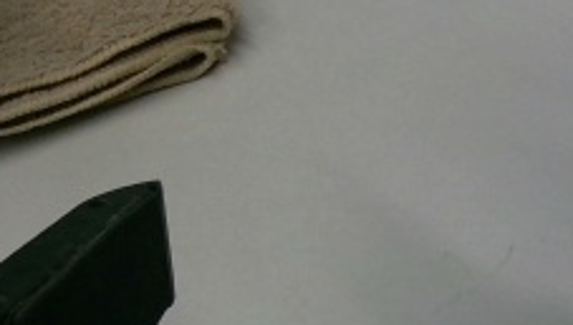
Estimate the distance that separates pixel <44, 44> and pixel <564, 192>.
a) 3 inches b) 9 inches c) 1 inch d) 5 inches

b) 9 inches

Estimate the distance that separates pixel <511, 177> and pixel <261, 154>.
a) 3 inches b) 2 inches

a) 3 inches

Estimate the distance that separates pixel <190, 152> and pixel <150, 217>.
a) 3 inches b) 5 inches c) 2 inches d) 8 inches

b) 5 inches

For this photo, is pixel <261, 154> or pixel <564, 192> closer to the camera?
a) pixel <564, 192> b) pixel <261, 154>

a) pixel <564, 192>

